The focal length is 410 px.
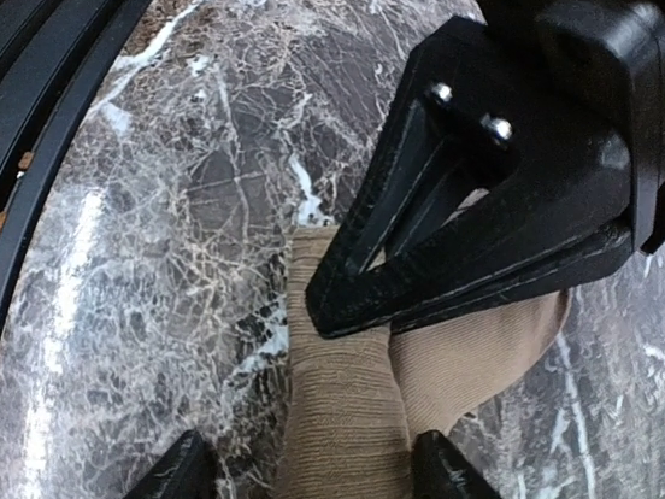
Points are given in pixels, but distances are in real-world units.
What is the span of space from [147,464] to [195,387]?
25 mm

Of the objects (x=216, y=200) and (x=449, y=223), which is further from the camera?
(x=216, y=200)

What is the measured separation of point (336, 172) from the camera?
5.88 inches

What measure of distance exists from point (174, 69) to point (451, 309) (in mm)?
130

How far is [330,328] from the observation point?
99mm

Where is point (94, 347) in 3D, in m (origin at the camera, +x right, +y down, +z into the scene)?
(-0.063, 0.027, 0.095)

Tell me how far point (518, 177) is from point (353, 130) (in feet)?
0.332

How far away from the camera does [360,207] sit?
104 mm

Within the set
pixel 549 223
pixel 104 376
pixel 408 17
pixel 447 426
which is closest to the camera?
pixel 549 223

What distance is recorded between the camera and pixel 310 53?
172 mm

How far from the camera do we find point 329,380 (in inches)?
3.80

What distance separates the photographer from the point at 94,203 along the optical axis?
110 mm

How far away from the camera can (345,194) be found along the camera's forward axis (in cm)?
14.7

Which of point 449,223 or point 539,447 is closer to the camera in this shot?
point 449,223

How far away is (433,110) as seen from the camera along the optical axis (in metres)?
0.099

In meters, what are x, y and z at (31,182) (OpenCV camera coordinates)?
(-0.093, -0.020, 0.103)

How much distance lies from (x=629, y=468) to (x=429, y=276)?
0.186m

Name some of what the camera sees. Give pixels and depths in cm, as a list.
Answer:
- tan sock (348, 435): 8.8 cm
